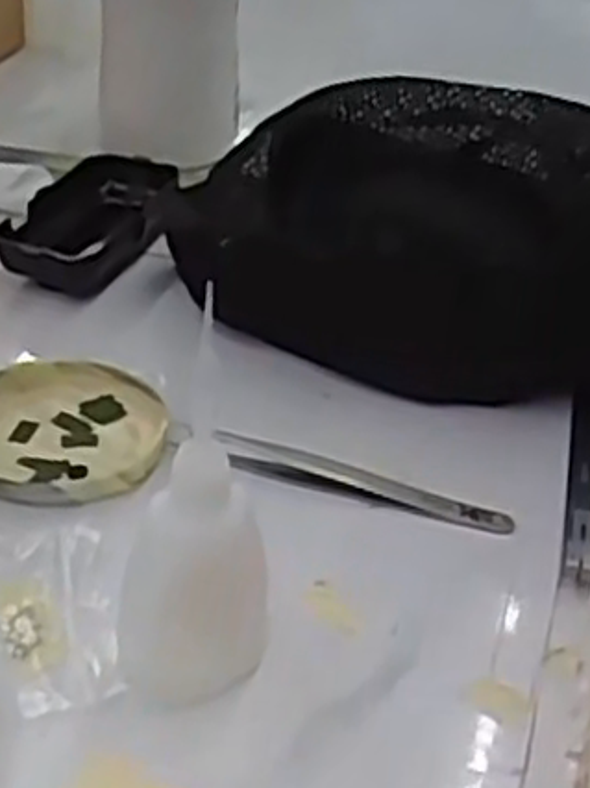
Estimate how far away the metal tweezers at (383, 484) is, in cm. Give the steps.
Edge pixels: (217, 439), (514, 527)
Physical span across the line of sight ≈ 11.3 cm
Apparent span = √((514 - 217)² + (527 - 439)²) = 310 px
Focal length ≈ 1230 px
Distance = focal length · physical span / apparent span = 1230 · 11.3 / 310 = 44.8 cm
